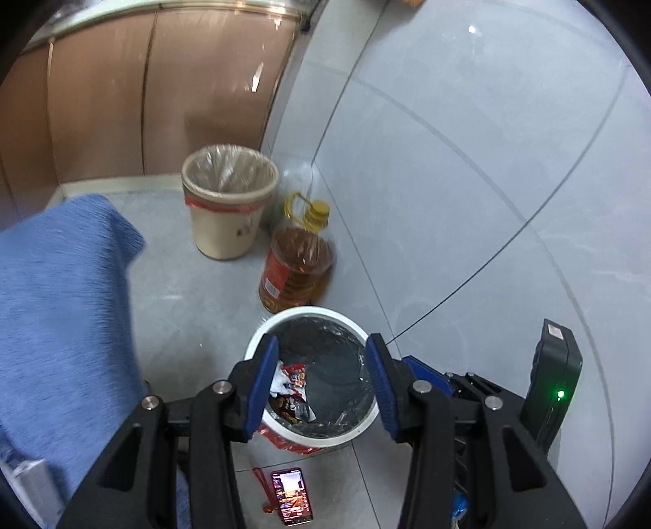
The distance from the camera to the spot at pixel x=230, y=356 exceeds that to the spot at pixel x=413, y=267 by 20.9 centimeters.
As for the spot at pixel x=288, y=224 and the spot at pixel x=210, y=130, the farther away is the spot at pixel x=210, y=130.
From the lens, the spot at pixel x=323, y=364 is about 54.1 centimeters away.
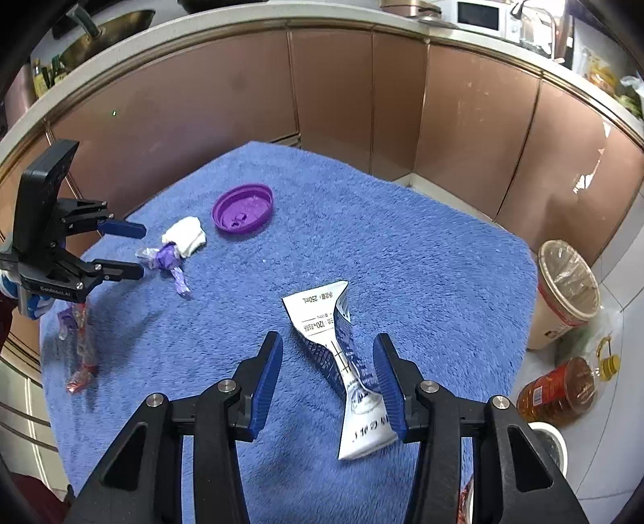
The distance from the camera to the spot at pixel x=169, y=276 exceeds that to the spot at pixel x=388, y=466 by 12.0 centimeters.
As for the spot at pixel x=196, y=139 and the spot at pixel x=394, y=219, the farther away is the spot at pixel x=196, y=139.
From the lens, the spot at pixel x=382, y=94 is about 66.3 centimeters away.
